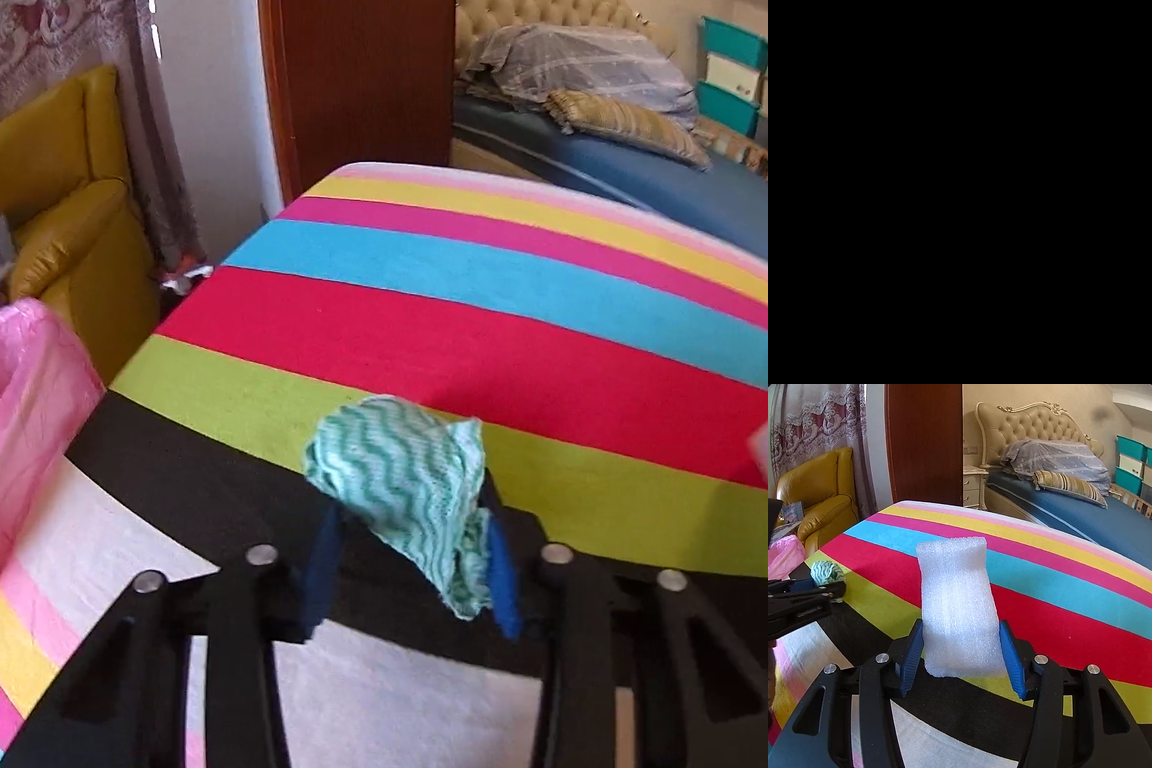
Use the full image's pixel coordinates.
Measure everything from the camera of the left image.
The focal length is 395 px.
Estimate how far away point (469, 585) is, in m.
0.094
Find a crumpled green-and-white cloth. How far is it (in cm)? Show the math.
Location: (406, 476)
Edge pixels: (381, 539), (481, 430)
Apparent span = √((481 − 381)² + (539 − 430)²) = 148 px
Physical span ≈ 4.0 cm
Depth = focal length × physical span ÷ apparent span = 395 × 4.0 ÷ 148 = 10.7 cm
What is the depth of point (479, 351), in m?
0.173
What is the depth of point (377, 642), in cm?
9.8
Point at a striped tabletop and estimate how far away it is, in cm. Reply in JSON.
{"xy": [476, 322], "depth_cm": 18.6}
